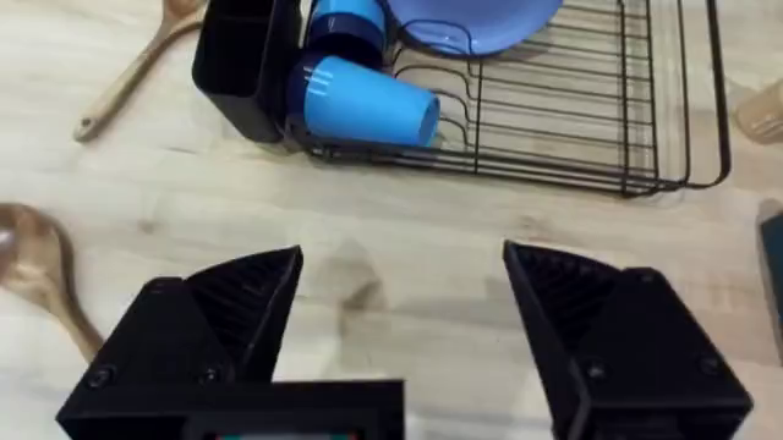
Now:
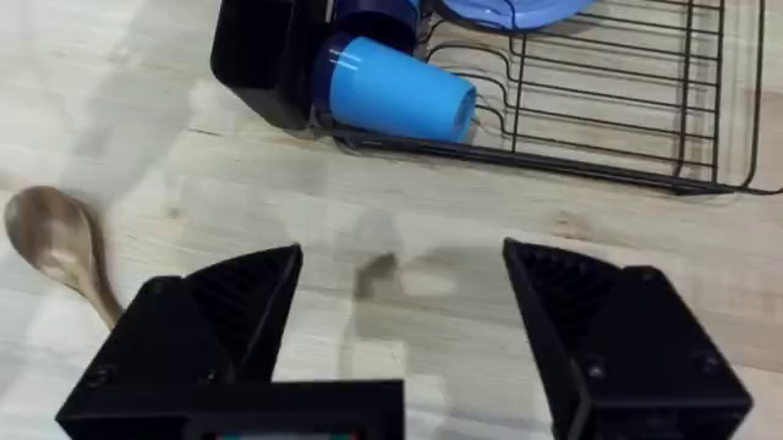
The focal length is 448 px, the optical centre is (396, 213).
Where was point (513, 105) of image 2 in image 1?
[474, 120]
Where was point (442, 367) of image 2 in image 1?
[418, 369]
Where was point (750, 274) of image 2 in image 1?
[696, 268]
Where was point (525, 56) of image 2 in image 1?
[482, 78]
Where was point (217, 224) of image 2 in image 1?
[192, 237]
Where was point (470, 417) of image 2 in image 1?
[448, 418]
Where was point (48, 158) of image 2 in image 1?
[18, 177]
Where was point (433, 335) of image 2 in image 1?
[409, 338]
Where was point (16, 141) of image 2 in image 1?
out of view
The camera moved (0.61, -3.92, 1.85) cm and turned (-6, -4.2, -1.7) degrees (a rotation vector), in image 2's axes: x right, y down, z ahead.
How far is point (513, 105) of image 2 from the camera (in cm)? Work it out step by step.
In image 1: (474, 120)
Lens distortion: small
Without the rotation = (474, 120) rotated by (6, 4.2, 1.7) degrees = (515, 71)
Parallax in y = 71 − 105 = -34 px
Pixels from centre = 71 − 213 = -142 px
Depth = (focal length × move down − pixels from centre × move ahead) ÷ parallax = (448 × (-3.92) − (-142) × 1.85) ÷ (-34) = (-1756.16 − (-262.7)) ÷ (-34) = -1493.46 ÷ (-34) = 43.9 cm
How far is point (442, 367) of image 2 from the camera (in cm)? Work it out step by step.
In image 1: (418, 369)
Lens distortion: small
Without the rotation = (418, 369) rotated by (6, 4.2, 1.7) degrees = (446, 320)
Parallax in y = 320 − 367 = -47 px
Pixels from centre = 320 − 213 = 107 px
Depth = (focal length × move down − pixels from centre × move ahead) ÷ parallax = (448 × (-3.92) − 107 × 1.85) ÷ (-47) = (-1756.16 − 197.95) ÷ (-47) = -1954.11 ÷ (-47) = 41.6 cm
